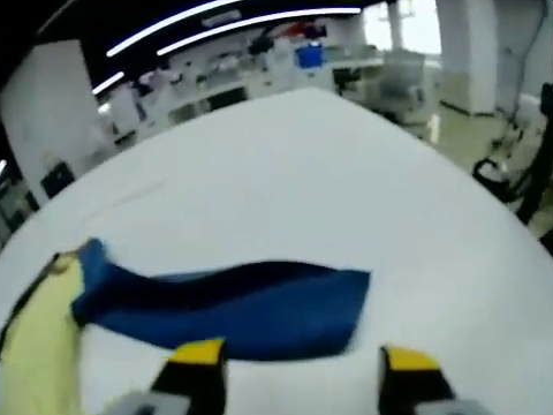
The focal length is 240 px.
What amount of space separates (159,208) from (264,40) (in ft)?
21.220

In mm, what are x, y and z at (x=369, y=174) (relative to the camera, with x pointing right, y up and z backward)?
(113, 42, -280)

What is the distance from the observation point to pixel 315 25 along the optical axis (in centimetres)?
408.6

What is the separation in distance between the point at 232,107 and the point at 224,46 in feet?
19.811

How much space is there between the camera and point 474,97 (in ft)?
7.828

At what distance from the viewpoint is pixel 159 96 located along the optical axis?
2.059 m

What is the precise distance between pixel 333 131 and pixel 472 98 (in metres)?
3.674

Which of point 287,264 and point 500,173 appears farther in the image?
point 500,173

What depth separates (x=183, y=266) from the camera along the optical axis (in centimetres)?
22.6

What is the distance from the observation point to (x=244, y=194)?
31.0cm

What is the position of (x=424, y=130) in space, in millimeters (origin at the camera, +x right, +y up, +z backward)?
(1643, 922, -2281)

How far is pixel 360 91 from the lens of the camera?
81.94 inches

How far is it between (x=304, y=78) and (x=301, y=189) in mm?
2143

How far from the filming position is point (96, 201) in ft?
1.681

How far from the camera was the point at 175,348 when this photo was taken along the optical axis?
15.1 cm

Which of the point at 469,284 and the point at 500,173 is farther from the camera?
the point at 500,173

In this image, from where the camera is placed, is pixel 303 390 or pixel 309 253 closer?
pixel 303 390
